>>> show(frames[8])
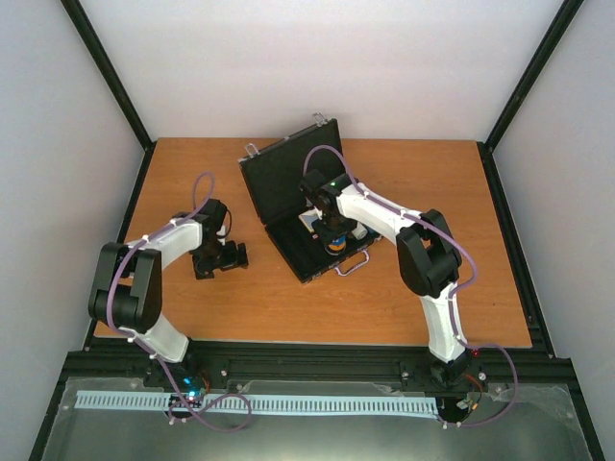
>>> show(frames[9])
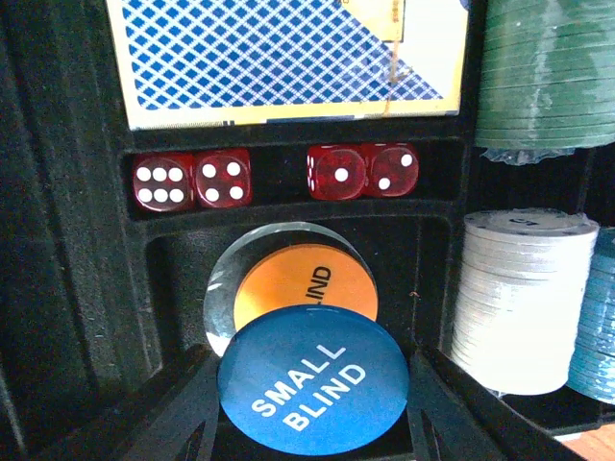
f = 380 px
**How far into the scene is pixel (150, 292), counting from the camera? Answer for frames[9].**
Around 11.2 cm.

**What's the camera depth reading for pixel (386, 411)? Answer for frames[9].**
Around 9.4 cm.

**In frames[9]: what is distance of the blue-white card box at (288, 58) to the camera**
Around 9.4 cm.

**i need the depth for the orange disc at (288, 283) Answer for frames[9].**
Around 12.1 cm.

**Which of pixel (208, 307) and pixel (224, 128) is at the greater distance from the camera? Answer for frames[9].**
Pixel (208, 307).

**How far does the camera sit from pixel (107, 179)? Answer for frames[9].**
Around 11.3 cm.

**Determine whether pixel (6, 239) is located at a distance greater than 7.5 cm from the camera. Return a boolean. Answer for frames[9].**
True

